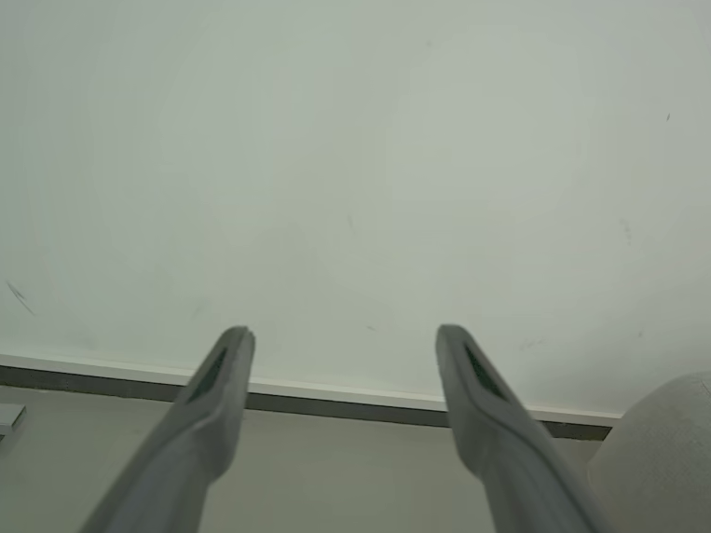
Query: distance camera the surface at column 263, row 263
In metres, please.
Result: Approximately 0.677 metres.
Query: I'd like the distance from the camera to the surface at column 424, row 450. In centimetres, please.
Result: Roughly 80.2 centimetres from the viewpoint.
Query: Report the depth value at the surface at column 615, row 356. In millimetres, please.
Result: Close to 841 millimetres.
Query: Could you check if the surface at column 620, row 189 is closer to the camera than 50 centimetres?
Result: No
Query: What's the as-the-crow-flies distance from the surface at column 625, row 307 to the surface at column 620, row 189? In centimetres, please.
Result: Looks like 22.3 centimetres.
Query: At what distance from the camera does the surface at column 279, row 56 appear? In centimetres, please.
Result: About 56.8 centimetres.
